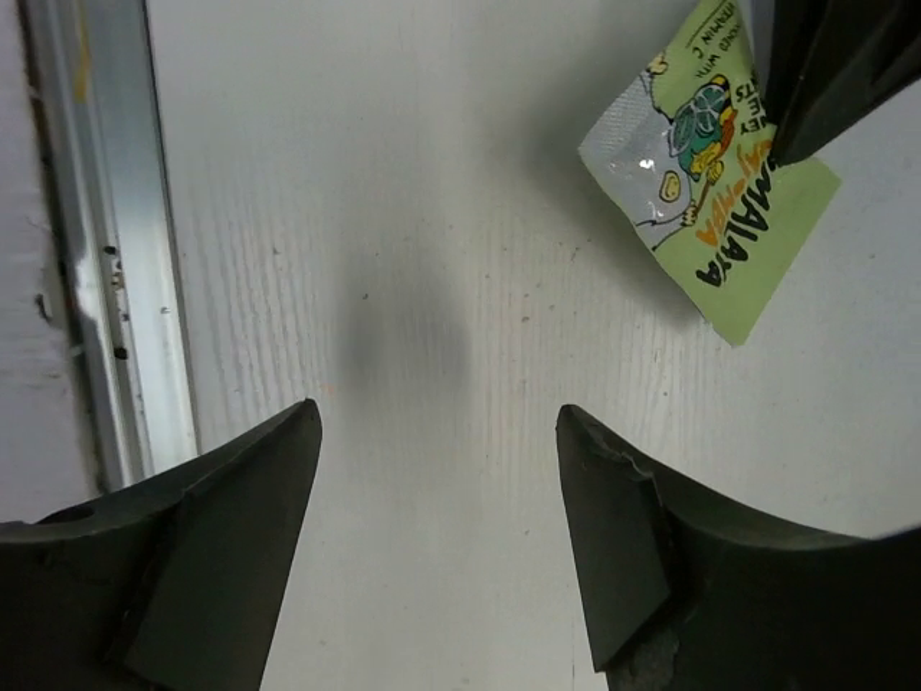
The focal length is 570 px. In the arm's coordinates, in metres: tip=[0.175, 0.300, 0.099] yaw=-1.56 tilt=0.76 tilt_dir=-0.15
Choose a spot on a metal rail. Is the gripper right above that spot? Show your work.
Metal rail: at (101, 245)
Going straight down, the gripper lands at: (415, 367)
Gap right in the image ≈ -0.118 m
Gap up in the image ≈ 0.049 m
Image right, in the arm's axes = (cos(yaw), sin(yaw)) = (cos(-1.56), sin(-1.56)) = (0.011, -1.000)
Image up, in the arm's axes = (-sin(yaw), cos(yaw)) = (1.000, 0.011)
Move = gap right * image right + gap up * image up = -0.118 * (0.011, -1.000) + 0.049 * (1.000, 0.011) = (0.048, 0.119) m
Target = tip + move = (0.175, 0.300) + (0.048, 0.119) = (0.223, 0.419) m
Length of the move = sqrt(0.048^2 + 0.119^2) = 0.128 m
Lined up (within 0.02 m)? 0.128 >= 0.02, so no
